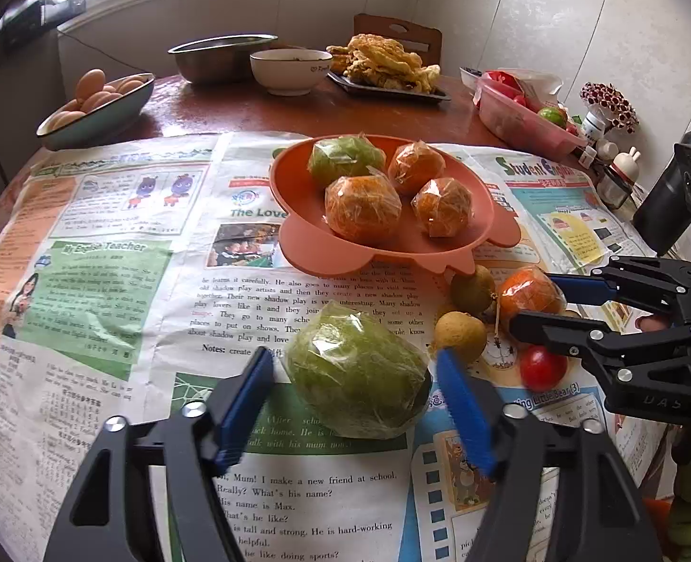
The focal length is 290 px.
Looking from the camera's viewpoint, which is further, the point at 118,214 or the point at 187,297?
the point at 118,214

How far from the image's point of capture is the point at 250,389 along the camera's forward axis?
3.50 inches

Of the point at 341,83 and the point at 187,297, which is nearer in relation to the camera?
the point at 187,297

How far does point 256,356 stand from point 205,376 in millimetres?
32

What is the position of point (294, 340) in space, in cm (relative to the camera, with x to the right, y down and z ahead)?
(-1.8, 2.1, 10.2)

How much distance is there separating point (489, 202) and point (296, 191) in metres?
0.136

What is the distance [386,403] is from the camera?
3.39 inches

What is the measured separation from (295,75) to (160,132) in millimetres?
179

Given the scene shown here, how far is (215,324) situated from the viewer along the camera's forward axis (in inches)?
5.18

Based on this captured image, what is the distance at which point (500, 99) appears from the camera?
0.305 meters

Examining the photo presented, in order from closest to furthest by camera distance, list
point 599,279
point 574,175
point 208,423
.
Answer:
point 208,423, point 599,279, point 574,175

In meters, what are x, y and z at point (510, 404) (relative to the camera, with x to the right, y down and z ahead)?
(0.050, 0.037, 0.072)

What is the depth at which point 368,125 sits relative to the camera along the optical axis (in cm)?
30.1

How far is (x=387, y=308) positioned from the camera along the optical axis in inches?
5.99

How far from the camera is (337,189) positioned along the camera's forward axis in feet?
0.513

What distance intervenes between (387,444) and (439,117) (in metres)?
0.423

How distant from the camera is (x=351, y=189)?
15.3cm

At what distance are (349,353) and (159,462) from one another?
0.229 ft

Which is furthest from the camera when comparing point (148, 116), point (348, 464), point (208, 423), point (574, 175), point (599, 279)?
point (574, 175)

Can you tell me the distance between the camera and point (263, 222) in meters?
0.177

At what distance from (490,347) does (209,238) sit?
17.7 centimetres

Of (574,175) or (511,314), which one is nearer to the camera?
(511,314)

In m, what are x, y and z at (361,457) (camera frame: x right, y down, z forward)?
(0.006, 0.074, 0.106)
